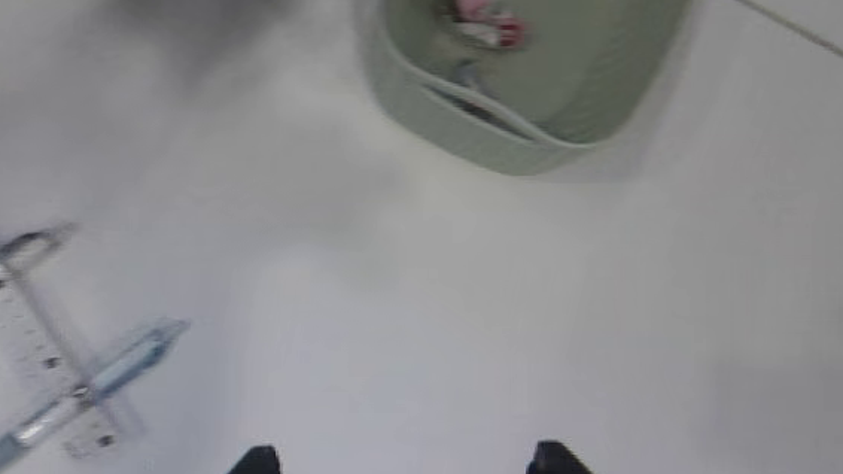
Measuring sideways from the green basket at <562, 93>, which edge of the frame, left or right, could a ruler reach only in the longest distance? Answer: left
Which direction in the camera image, left or right, would you advise sending the gripper so it ends up farther from the pen at <148, 351>? Answer: right
